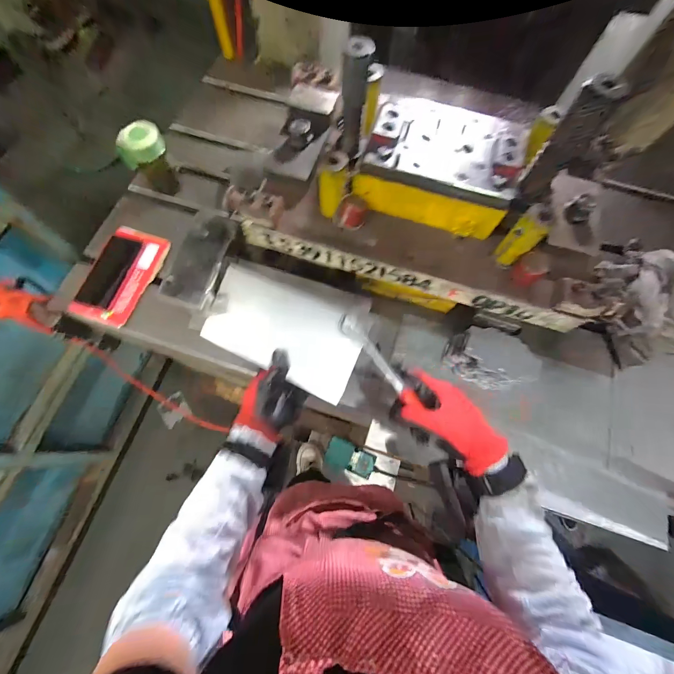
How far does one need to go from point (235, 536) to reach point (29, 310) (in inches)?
23.45

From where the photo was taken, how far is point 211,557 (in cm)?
32.4

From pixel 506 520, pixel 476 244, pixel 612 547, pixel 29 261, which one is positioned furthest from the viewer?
pixel 612 547

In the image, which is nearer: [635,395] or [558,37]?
[635,395]

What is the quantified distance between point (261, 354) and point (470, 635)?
1.245 ft

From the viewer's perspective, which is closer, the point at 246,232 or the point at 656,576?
the point at 246,232

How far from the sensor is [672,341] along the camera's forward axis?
0.57m

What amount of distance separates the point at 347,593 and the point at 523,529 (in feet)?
0.70

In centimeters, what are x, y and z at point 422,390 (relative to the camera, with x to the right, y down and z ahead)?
(10.7, 6.7, 39.1)

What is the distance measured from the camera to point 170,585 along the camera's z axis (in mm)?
297

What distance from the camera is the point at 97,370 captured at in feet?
3.85

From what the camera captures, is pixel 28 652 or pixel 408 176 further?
pixel 28 652

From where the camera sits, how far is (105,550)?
1347 mm

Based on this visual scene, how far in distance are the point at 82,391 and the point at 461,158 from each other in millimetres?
1379

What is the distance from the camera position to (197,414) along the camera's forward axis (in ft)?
5.25

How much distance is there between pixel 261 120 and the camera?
2.512 ft

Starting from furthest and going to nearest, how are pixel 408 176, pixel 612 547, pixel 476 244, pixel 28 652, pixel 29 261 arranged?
pixel 612 547 → pixel 28 652 → pixel 29 261 → pixel 476 244 → pixel 408 176

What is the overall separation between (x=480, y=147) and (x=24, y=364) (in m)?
1.25

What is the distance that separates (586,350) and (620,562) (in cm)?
148.3

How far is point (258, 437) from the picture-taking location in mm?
407

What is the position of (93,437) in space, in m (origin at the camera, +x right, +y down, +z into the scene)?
(-0.970, 0.400, 1.239)

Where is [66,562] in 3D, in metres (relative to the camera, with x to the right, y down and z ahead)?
(-1.089, 0.910, 1.257)

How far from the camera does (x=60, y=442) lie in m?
1.10
